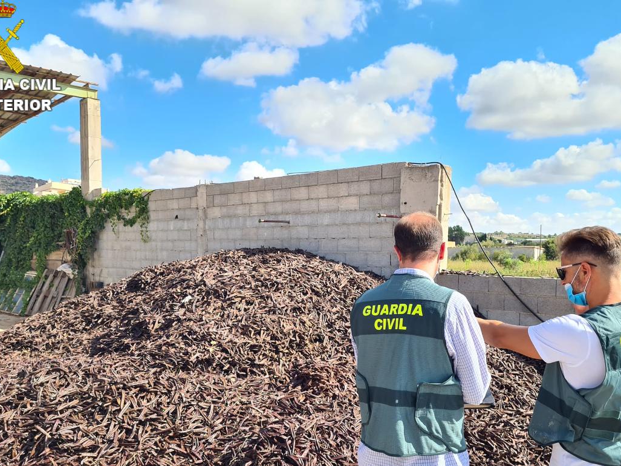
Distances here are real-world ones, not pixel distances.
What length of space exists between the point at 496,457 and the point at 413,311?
2.39 meters

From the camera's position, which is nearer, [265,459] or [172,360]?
[265,459]

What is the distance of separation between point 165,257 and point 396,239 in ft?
29.5

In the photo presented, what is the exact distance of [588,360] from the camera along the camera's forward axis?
1.74 metres

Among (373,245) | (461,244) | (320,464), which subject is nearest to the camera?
(320,464)

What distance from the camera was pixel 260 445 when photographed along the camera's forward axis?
317cm

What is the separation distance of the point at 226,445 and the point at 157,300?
2798mm

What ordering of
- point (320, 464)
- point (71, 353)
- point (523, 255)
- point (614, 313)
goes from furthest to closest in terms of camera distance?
point (523, 255) → point (71, 353) → point (320, 464) → point (614, 313)

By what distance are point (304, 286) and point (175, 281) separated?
1.72 m

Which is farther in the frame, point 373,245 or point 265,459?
point 373,245

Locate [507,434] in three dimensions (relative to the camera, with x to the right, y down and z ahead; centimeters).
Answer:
(159, 163, 372)

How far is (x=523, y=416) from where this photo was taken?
4.08 metres

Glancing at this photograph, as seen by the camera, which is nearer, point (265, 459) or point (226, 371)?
point (265, 459)

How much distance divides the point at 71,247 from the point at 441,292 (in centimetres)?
1275

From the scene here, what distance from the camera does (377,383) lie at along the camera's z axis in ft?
6.13

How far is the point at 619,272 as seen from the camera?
6.24 feet

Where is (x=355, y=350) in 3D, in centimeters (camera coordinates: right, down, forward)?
(20, 52, 203)

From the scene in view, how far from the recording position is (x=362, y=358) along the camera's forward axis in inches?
76.5

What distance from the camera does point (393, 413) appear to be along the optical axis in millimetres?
1812

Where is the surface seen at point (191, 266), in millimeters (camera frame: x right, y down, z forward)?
(-1765, 498, 6905)

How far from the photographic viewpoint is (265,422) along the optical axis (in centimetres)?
341

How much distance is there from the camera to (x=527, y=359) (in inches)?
216

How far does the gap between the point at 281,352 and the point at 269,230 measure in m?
3.88
